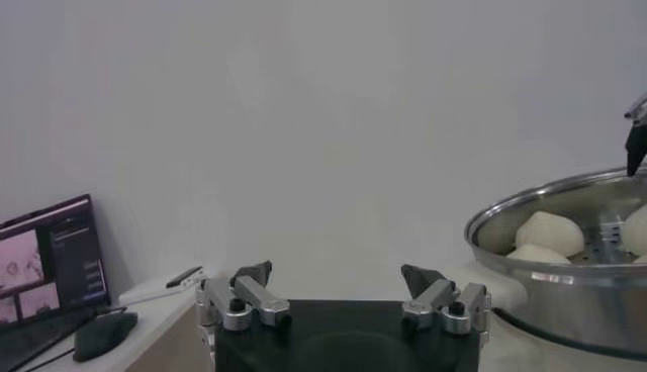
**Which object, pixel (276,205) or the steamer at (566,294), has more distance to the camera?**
Pixel (276,205)

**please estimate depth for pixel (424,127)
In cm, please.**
64.9 centimeters

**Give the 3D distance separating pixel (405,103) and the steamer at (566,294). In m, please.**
0.459 meters

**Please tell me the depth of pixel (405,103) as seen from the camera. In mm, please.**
648 millimeters

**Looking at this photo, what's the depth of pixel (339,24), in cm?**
64.6 centimeters

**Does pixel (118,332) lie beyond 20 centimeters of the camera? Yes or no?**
Yes

